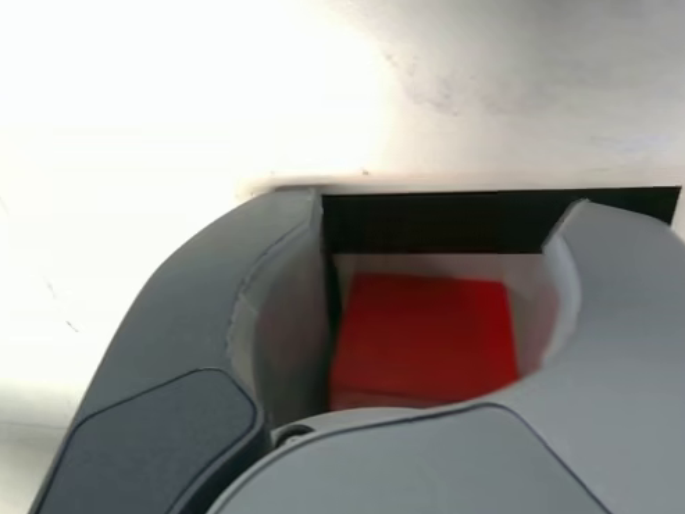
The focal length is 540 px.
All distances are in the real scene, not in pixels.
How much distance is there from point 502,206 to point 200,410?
8.9 centimetres

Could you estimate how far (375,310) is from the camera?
5.35 inches

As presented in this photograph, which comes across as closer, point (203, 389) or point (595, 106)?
point (203, 389)

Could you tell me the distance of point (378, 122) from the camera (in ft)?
0.400

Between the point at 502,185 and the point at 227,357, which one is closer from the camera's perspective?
the point at 227,357

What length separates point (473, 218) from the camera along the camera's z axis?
133 millimetres

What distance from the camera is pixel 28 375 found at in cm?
20.4

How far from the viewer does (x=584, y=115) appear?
0.115 meters

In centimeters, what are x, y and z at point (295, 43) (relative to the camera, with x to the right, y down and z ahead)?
(-1.0, -4.5, 11.4)

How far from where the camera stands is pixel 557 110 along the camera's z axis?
115 millimetres

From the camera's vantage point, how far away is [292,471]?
58 millimetres

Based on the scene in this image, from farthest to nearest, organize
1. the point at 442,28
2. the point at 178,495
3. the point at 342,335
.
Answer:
the point at 342,335, the point at 442,28, the point at 178,495

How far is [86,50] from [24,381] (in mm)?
144

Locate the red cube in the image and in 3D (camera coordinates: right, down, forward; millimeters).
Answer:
(424, 335), at (19, 18, 129)

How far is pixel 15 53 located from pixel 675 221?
15.9 cm

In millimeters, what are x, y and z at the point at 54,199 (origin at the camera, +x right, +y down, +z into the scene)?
(-81, -16, 149)

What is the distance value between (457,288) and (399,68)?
58 millimetres

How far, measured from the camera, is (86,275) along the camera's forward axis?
165 millimetres
